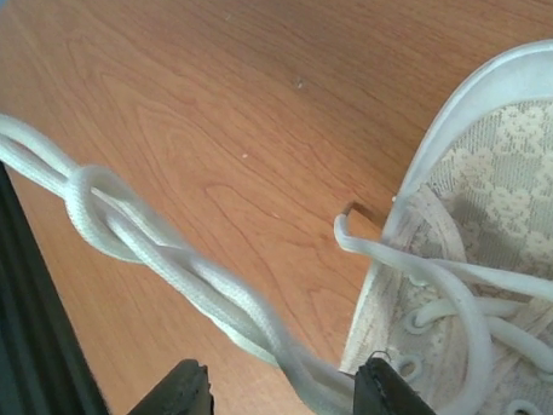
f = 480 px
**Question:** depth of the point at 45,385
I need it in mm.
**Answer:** 293 mm.

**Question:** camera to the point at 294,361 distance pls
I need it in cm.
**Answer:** 9.5 cm.

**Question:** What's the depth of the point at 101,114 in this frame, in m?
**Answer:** 0.361 m.

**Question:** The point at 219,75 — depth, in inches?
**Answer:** 11.9 in.

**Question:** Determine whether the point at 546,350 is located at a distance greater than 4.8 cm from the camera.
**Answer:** Yes.

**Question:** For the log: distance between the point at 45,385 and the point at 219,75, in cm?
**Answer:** 22.4 cm.

